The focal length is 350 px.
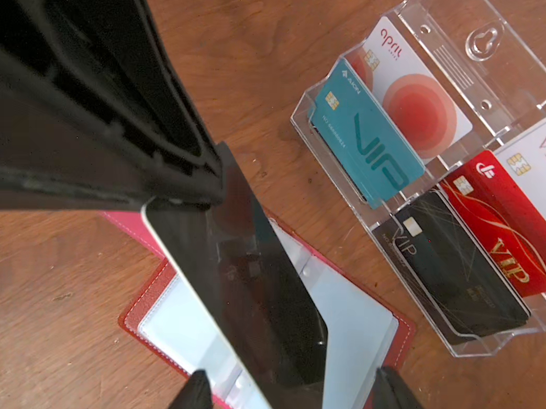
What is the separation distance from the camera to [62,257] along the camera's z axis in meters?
0.223

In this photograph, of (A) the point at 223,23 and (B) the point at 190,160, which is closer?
(B) the point at 190,160

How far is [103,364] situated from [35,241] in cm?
8.0

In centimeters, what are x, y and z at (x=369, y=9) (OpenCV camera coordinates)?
(9.0, -17.0, 31.5)

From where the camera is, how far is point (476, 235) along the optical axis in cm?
22.4

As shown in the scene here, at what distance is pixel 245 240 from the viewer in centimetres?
11.7

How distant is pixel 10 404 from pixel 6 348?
0.088 ft

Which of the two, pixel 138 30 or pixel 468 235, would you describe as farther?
pixel 468 235

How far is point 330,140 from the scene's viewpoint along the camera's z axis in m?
0.263

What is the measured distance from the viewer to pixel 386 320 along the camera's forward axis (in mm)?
229

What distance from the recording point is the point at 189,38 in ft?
0.913

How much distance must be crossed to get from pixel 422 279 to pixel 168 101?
205 millimetres

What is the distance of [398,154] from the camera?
0.223 m

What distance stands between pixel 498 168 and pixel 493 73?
0.060 metres

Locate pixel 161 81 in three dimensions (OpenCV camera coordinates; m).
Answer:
(-0.027, -0.029, 0.088)

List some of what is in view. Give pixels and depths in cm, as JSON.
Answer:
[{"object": "black card", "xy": [459, 271], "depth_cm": 21.4}, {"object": "teal VIP card", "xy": [371, 142], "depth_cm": 23.4}, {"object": "red VIP card", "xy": [513, 240], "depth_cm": 20.7}, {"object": "card holder", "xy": [359, 315], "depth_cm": 22.8}]

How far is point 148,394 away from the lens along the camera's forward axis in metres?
0.209

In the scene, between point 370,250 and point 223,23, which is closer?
point 370,250
